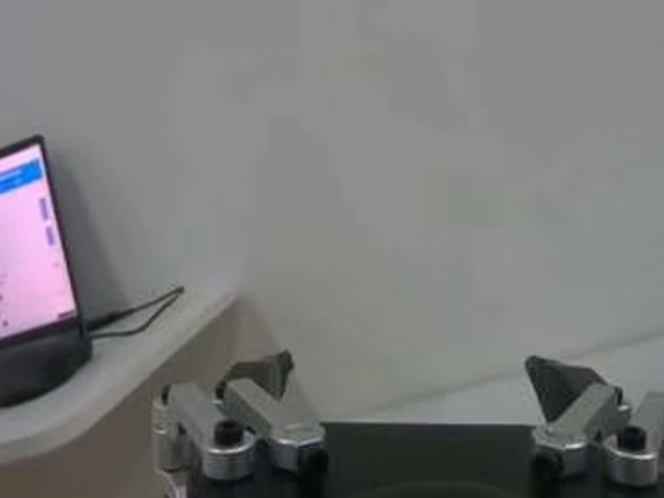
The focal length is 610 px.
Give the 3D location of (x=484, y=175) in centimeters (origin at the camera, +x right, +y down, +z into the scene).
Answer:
(17.5, -8.4, 68.1)

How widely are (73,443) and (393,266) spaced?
501 mm

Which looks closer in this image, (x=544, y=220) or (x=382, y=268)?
(x=544, y=220)

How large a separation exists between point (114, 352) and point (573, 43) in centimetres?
57.2

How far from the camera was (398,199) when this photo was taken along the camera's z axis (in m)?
0.710

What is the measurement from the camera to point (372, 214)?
72.1cm

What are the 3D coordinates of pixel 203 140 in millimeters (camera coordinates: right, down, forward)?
(-153, -132, 751)

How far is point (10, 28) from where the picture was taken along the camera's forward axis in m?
0.779

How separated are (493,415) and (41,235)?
0.574 m

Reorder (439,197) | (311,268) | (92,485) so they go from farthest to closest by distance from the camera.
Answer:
(92,485), (311,268), (439,197)

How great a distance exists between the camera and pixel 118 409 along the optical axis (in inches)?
33.10

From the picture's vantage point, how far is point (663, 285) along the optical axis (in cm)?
66.3

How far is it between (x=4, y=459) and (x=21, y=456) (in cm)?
1.4

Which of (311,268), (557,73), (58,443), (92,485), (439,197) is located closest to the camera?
(58,443)

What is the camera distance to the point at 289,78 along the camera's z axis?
0.709 m

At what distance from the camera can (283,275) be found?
764 millimetres

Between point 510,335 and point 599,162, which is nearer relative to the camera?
point 599,162

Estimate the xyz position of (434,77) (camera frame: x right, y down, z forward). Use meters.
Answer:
(0.115, -0.193, 0.670)

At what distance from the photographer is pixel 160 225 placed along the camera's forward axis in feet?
2.590

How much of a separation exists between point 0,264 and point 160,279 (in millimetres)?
193

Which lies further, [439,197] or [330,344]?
[330,344]

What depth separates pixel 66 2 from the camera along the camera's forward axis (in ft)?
2.475

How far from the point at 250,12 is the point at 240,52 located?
48 millimetres
